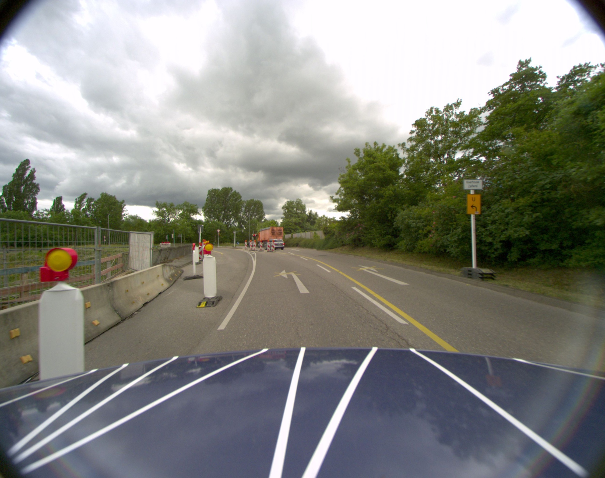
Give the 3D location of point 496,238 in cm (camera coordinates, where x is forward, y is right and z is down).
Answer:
(668, 605, -10)

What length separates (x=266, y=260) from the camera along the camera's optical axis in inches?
688

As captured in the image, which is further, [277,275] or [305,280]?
[277,275]

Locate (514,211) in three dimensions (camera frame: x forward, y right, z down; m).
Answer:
(5.86, 5.82, -0.82)

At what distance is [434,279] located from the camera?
7716 mm

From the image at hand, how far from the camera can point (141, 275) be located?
606 cm

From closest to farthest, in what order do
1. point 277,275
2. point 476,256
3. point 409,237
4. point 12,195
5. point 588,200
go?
point 588,200 < point 476,256 < point 277,275 < point 409,237 < point 12,195

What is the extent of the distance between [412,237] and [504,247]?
4956 millimetres

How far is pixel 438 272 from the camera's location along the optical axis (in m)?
8.66

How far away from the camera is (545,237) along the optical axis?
247 inches

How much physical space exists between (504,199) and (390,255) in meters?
8.47

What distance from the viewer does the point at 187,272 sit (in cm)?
1224

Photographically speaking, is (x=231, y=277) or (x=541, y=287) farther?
(x=231, y=277)

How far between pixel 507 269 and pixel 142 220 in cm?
7241

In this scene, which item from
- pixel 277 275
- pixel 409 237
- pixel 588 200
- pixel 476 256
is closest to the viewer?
pixel 588 200

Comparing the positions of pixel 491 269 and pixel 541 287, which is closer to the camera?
pixel 541 287

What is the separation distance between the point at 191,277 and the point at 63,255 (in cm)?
4229

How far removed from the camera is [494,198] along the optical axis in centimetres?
702

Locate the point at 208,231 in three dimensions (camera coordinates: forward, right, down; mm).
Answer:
(74437, -33242, -3456)

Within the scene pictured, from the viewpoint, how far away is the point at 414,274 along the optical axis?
8.87 meters

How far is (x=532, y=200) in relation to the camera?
242 inches

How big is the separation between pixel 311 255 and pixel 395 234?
322 inches

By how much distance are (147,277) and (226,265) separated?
8.47m
